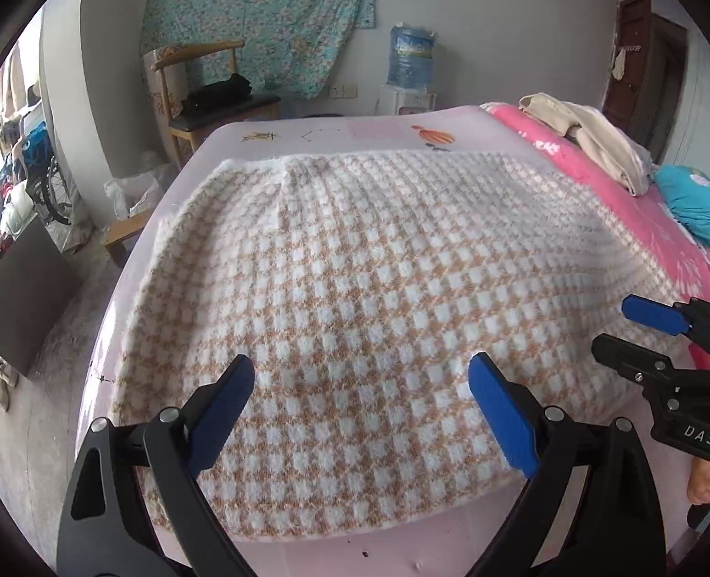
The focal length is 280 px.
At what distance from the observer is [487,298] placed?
0.441 ft

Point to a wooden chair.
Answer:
[196, 54]

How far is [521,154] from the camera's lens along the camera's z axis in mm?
354

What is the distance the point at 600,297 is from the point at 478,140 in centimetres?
36.2

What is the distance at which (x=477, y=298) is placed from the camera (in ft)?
0.443

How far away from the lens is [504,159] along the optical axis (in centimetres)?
24.7

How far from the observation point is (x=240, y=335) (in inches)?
5.34

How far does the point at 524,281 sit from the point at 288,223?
14.6cm

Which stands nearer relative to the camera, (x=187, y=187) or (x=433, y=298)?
(x=433, y=298)

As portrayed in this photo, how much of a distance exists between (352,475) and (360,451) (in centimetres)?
1.3

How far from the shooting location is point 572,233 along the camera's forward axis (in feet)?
0.541

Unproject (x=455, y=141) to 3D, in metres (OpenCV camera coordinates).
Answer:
(0.167, -0.247, 0.406)

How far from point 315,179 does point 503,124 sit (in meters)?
0.461

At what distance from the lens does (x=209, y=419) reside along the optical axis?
2.93 inches

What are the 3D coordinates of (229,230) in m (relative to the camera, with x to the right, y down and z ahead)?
(-0.090, -0.041, 0.185)

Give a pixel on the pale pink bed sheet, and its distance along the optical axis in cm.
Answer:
(314, 127), 43.6 cm

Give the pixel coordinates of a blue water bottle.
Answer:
[410, 58]

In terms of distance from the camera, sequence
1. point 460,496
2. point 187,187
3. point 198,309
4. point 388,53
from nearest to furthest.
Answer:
point 460,496, point 198,309, point 187,187, point 388,53

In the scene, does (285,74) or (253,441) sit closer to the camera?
(253,441)

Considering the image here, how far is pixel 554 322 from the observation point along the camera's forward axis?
0.415ft
